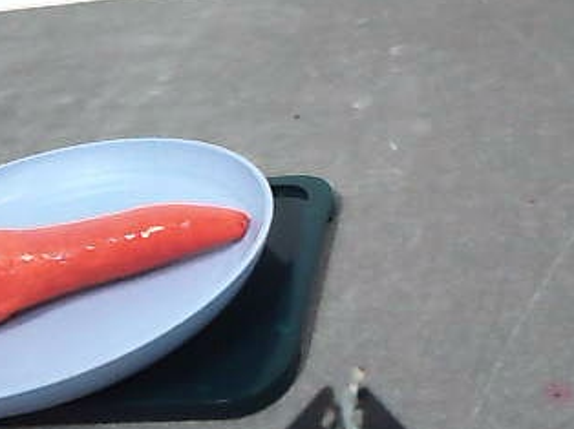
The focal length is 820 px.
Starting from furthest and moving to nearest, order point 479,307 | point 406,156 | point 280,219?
point 406,156, point 280,219, point 479,307

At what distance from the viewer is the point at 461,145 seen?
0.44 metres

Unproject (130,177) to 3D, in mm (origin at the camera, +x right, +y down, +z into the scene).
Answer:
(-79, -18, 429)

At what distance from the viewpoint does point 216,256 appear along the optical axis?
367 millimetres

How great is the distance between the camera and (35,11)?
0.80 meters

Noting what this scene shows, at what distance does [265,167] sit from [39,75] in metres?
0.27

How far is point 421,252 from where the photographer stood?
0.36 m

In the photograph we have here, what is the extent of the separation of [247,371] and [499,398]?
9.3 cm

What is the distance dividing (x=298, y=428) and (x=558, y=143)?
34.7 centimetres

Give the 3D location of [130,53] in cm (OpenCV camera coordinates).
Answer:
(-12.0, -12.4, 65.3)

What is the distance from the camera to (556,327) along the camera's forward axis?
306 millimetres

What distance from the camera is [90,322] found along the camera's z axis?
0.35 meters

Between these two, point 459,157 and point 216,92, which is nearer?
point 459,157

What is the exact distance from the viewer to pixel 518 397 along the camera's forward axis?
280 millimetres

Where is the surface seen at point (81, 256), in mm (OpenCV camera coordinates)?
(-85, 18, 348)

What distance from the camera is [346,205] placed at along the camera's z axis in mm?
408

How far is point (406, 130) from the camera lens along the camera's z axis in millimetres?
466

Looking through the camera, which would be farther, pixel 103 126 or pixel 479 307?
pixel 103 126

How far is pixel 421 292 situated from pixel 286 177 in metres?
0.12

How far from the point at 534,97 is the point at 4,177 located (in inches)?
11.56

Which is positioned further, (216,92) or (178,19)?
(178,19)

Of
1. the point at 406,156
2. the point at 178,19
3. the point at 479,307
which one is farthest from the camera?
the point at 178,19

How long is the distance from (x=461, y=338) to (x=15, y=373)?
0.570ft
